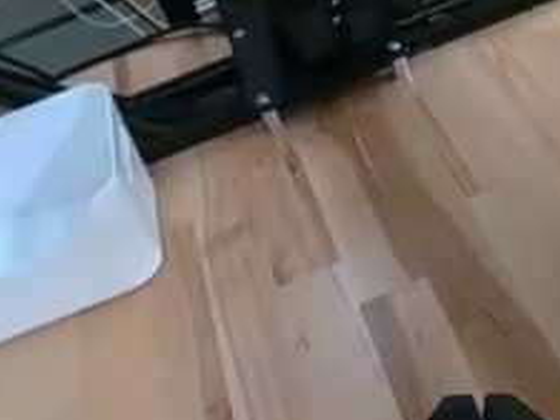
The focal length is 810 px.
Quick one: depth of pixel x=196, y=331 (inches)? Around 20.3 in.
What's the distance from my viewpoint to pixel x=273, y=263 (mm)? That's 535 mm.
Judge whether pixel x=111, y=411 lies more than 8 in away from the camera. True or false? true
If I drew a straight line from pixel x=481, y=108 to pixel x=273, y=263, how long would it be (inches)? The distance is about 7.4 in.
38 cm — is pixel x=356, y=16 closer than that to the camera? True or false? false
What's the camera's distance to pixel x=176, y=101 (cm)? Depth: 68.4 cm.
